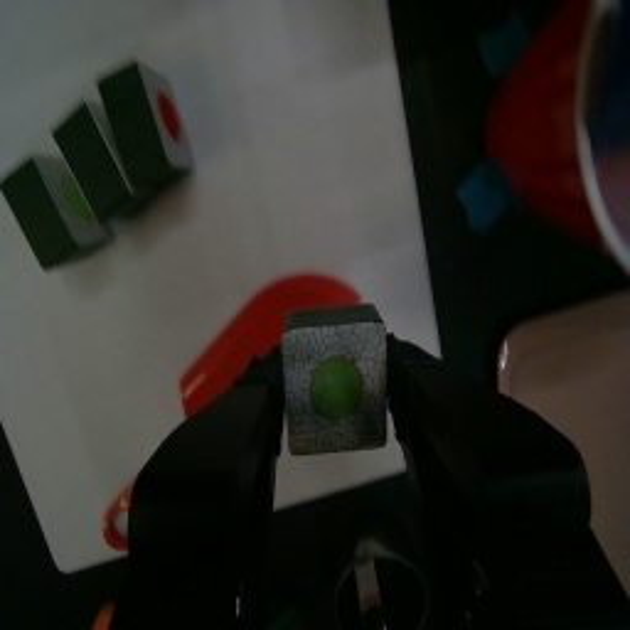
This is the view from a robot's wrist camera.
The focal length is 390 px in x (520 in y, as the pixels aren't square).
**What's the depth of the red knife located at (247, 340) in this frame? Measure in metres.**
It's roughly 0.222 m from the lens.

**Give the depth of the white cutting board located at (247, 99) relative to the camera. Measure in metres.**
It's about 0.198 m away.

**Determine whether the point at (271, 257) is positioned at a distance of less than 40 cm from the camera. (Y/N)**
Y.

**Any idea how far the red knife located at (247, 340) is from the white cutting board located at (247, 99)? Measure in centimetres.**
Roughly 9.8 cm.

